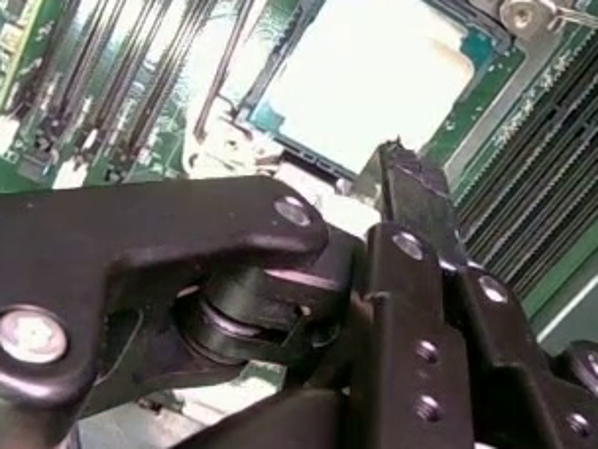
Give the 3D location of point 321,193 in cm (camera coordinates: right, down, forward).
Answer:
(0.7, -0.9, 22.2)

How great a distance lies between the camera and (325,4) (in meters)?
0.192

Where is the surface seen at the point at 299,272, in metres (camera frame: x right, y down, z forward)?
(0.000, 0.007, 0.113)

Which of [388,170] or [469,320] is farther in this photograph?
[388,170]

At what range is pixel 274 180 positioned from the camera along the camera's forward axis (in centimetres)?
12.3

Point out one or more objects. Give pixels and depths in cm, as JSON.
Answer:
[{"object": "cpu", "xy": [364, 65], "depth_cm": 19.9}]

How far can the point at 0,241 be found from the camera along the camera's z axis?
3.23 inches

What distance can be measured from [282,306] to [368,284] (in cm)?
1.4

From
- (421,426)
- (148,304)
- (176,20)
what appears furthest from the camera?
(176,20)

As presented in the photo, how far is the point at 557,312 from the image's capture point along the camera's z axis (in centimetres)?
24.2

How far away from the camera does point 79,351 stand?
2.90 inches

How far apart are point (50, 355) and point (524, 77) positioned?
165 millimetres

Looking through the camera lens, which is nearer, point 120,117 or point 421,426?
point 421,426

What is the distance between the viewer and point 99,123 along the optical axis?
0.214 meters

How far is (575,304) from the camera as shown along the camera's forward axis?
0.778ft

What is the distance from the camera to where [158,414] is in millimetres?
290

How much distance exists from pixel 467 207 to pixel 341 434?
151 millimetres
